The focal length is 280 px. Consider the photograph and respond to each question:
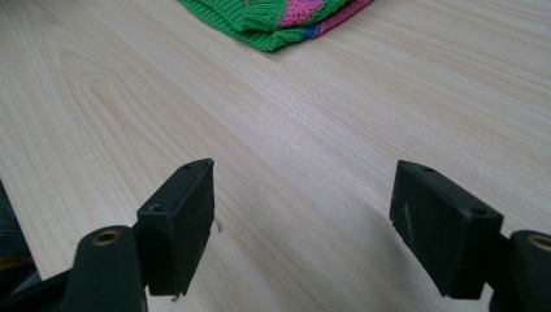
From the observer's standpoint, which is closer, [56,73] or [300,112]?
[300,112]

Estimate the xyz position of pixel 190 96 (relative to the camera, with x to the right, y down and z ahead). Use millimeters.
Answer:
(-50, -35, 166)

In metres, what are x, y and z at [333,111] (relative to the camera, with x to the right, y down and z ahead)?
(0.030, -0.023, 0.145)

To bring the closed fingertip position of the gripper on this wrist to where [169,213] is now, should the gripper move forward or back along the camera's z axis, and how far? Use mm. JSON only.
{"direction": "back", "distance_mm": 48}

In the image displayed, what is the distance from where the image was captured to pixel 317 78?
15.7 centimetres

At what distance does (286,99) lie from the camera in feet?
0.504

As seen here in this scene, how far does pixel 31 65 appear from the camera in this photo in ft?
0.682

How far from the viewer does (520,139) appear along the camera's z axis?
0.122 m

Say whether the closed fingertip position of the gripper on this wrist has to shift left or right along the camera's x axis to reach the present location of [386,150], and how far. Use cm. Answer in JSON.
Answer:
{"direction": "right", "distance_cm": 4.2}

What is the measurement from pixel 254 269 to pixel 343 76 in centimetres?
10.9

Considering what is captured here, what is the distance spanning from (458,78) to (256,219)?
0.123 m

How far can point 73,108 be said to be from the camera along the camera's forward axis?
0.178m

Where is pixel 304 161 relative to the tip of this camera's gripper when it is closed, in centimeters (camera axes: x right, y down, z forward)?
(0.5, -0.4, 2.1)

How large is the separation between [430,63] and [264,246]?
128 mm

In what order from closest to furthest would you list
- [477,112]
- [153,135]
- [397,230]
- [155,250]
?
[155,250]
[397,230]
[477,112]
[153,135]

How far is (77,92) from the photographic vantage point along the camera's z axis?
0.185 metres

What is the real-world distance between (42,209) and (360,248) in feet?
0.514

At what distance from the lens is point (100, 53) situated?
7.95 inches

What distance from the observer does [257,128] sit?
0.147 m

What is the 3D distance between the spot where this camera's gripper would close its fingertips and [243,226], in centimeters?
3.4

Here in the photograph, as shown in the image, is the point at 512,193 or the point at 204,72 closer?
the point at 512,193

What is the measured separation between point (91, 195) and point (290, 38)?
139 millimetres

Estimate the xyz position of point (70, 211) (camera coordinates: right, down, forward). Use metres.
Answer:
(-0.102, 0.028, 0.140)

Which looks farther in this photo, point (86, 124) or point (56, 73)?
point (56, 73)

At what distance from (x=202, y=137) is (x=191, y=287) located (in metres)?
0.073

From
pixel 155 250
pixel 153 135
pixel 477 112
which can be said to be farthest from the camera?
pixel 153 135

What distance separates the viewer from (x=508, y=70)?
0.140 meters
